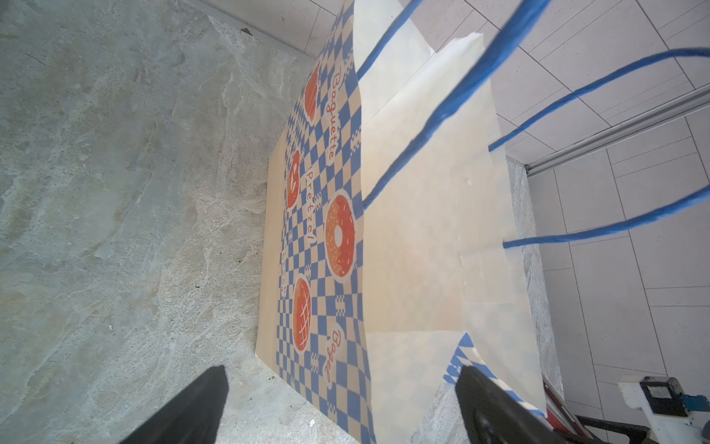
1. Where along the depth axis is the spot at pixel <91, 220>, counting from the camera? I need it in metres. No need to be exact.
0.28
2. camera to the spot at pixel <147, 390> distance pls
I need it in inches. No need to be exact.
11
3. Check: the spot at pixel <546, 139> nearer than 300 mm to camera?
no
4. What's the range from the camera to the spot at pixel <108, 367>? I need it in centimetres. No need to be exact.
26
